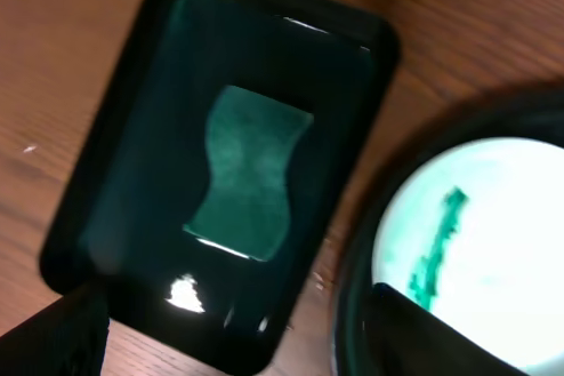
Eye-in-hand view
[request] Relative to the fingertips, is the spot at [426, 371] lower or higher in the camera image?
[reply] lower
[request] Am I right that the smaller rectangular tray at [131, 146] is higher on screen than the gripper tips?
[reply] yes
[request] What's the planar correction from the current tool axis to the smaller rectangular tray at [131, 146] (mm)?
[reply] 87 millimeters to the left, 45 millimeters down
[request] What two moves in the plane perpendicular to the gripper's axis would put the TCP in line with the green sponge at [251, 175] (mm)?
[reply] 12 millimeters to the right, 52 millimeters down
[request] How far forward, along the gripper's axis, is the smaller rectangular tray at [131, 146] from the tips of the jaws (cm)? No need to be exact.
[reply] 21 centimeters
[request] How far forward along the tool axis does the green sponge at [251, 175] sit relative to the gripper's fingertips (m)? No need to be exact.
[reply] 0.18 meters
